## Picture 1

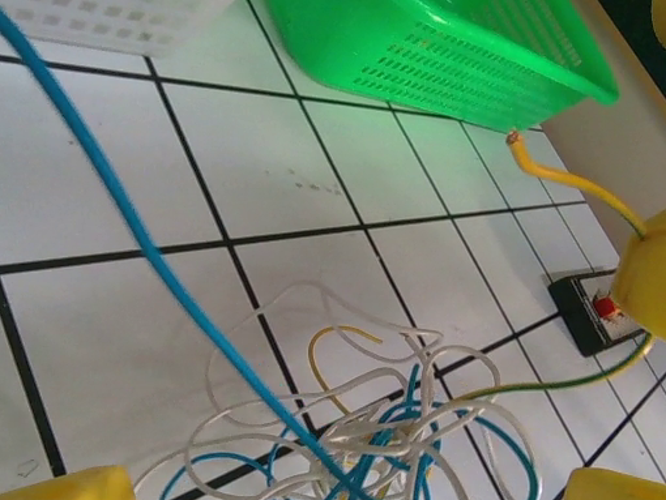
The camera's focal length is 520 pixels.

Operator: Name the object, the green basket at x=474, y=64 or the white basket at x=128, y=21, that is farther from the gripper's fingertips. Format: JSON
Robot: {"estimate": "green basket"}
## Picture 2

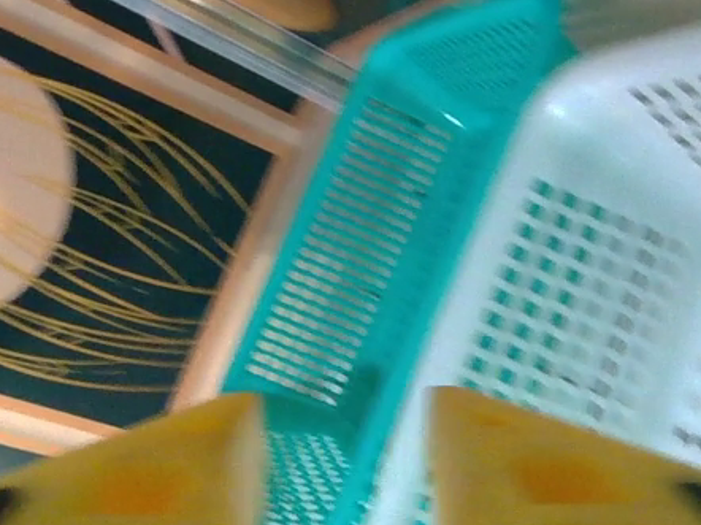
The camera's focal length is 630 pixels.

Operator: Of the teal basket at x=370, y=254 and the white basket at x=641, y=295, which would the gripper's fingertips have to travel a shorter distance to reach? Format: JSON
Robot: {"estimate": "white basket"}
